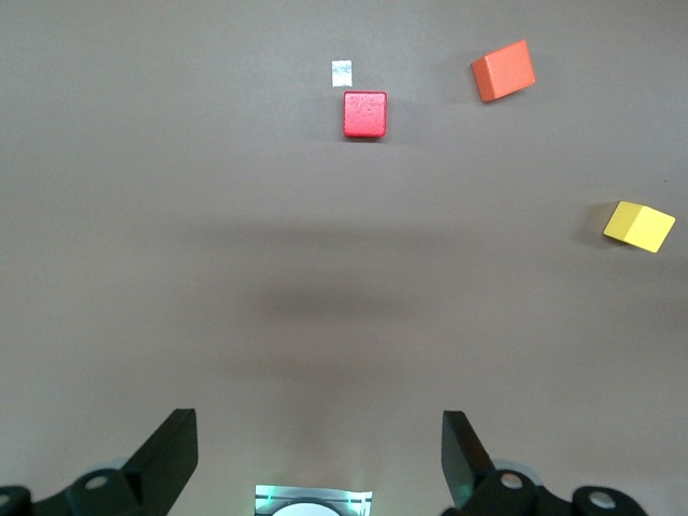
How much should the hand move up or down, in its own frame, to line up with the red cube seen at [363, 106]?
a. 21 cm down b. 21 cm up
b
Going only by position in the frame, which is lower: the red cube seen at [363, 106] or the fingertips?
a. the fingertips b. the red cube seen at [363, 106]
a
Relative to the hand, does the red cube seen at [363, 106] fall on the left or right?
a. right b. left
a
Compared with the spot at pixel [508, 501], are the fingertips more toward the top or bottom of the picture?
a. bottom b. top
b
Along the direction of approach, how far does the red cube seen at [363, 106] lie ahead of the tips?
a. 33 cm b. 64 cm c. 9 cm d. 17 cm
a
